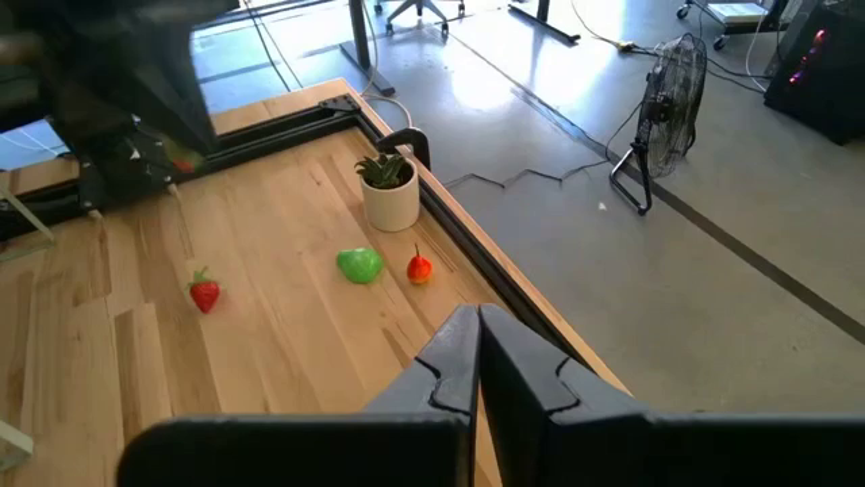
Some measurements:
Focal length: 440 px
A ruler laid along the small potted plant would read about 10 centimetres.
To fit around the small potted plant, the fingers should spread 7 centimetres.
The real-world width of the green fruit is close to 6 centimetres.
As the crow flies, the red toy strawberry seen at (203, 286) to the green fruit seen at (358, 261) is 18 centimetres.
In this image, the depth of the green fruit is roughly 54 centimetres.
